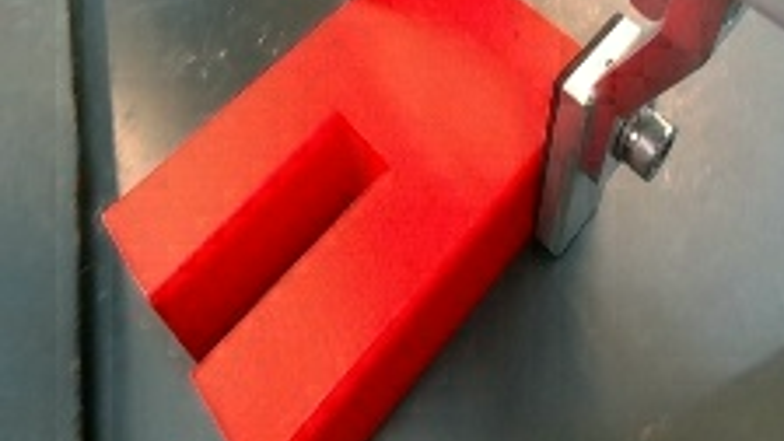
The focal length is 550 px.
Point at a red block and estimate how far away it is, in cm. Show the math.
Location: (386, 239)
Edges: (221, 113), (467, 311)
Apparent size = sqrt((467 - 221)^2 + (311 - 113)^2) = 316 px
Physical size: about 7.2 cm
Distance = focal length * physical size / apparent size = 550 * 7.2 / 316 = 12.5 cm
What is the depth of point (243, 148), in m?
0.134
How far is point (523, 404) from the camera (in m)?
0.119
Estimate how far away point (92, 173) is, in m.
0.156
